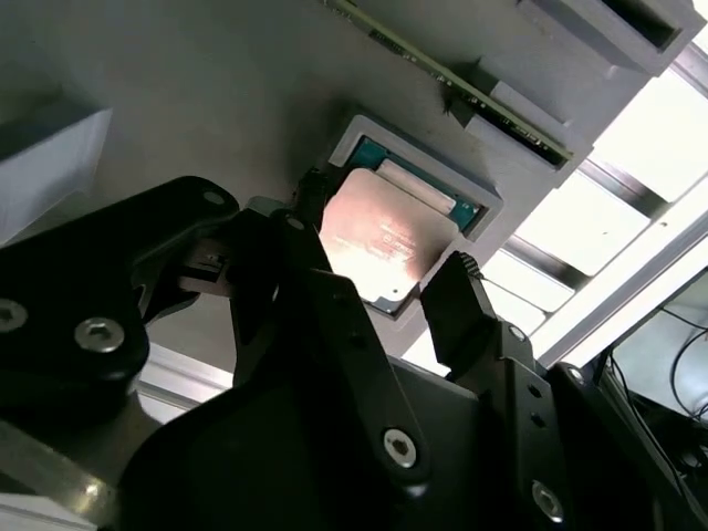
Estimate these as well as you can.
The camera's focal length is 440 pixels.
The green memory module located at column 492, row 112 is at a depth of 118 millimetres.
